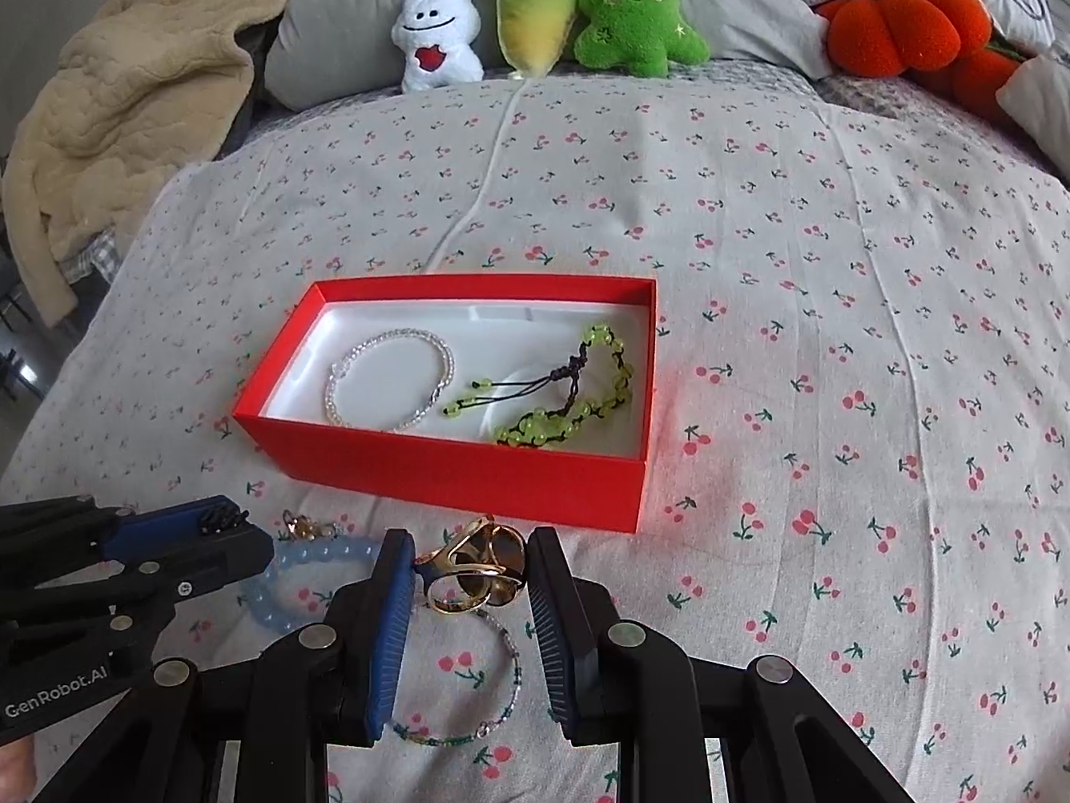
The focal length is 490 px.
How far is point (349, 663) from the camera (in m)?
0.072
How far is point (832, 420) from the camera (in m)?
0.188
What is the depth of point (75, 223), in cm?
72.2
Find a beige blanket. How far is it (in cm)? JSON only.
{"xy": [147, 90], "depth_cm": 61.6}
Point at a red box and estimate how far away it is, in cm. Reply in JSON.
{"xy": [565, 488], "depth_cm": 17.3}
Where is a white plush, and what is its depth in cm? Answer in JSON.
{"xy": [436, 25], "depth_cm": 48.3}
